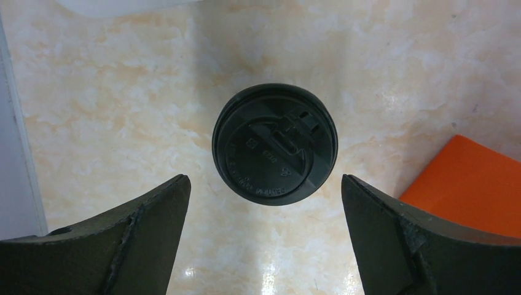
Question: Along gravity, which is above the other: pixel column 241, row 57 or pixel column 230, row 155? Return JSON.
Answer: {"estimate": "pixel column 230, row 155"}

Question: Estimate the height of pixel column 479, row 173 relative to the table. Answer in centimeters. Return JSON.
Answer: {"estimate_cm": 6}

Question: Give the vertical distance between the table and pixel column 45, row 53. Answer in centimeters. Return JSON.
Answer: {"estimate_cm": 0}

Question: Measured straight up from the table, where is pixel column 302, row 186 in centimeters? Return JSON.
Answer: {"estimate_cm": 12}

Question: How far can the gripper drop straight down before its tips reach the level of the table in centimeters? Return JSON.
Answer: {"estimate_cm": 15}

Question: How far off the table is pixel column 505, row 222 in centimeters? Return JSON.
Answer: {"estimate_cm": 11}

